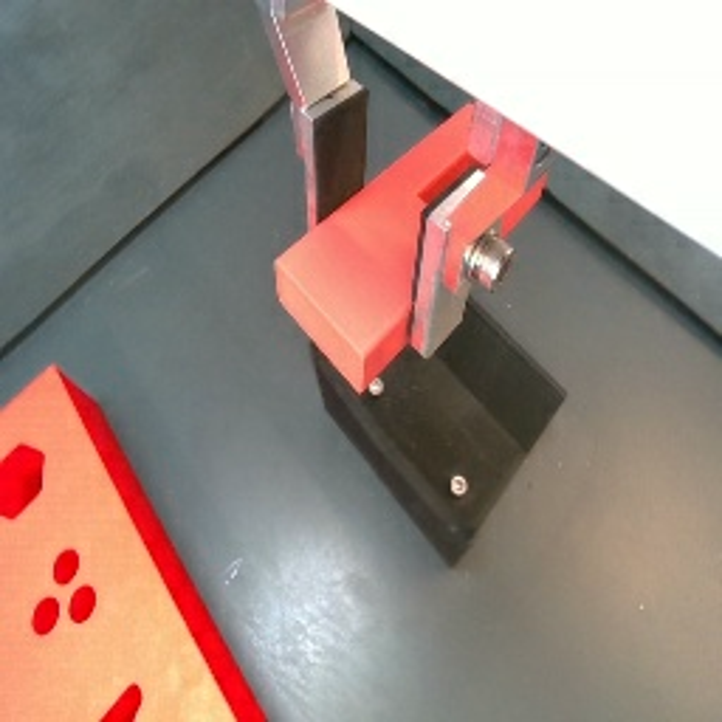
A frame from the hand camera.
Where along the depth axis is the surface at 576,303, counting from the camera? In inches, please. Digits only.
13.2
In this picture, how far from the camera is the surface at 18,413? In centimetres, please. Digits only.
28.0
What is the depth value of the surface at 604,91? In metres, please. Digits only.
0.065
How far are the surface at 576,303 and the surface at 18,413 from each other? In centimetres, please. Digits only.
39.4
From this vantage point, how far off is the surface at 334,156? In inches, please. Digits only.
5.5
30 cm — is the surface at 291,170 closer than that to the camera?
no
